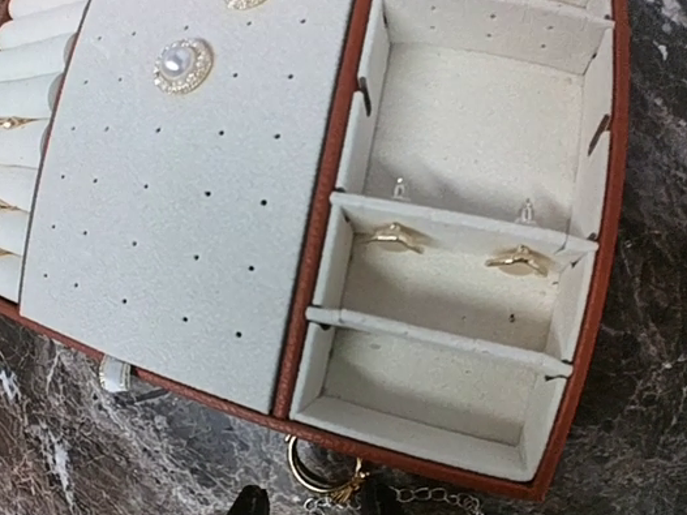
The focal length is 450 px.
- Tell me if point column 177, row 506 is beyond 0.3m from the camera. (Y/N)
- N.
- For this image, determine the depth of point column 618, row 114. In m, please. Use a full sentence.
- The distance between the lens and point column 618, row 114 is 0.076m.
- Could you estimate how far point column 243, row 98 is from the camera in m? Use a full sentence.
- The camera sees point column 243, row 98 at a depth of 0.095m.
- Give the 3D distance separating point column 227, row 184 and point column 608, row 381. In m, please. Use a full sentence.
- distance from point column 227, row 184 to point column 608, row 381 is roughly 0.103m
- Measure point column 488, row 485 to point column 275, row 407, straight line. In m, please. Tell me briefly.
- Straight-line distance, point column 488, row 485 to point column 275, row 407: 0.048m.
